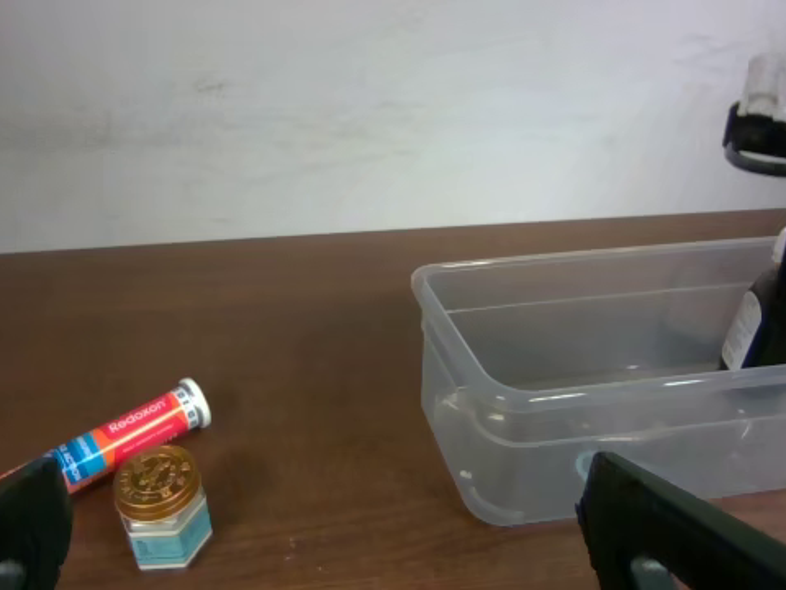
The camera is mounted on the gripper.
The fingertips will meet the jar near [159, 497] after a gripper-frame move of 3.1in left, 4.6in down and 4.2in forward.
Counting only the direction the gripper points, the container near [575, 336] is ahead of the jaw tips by 9.8in.
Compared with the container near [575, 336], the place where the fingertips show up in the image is lower.
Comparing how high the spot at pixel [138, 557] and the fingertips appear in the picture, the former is lower.
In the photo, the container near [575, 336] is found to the right of the gripper.
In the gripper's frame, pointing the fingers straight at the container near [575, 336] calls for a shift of 6.7in right and 4.5in down.
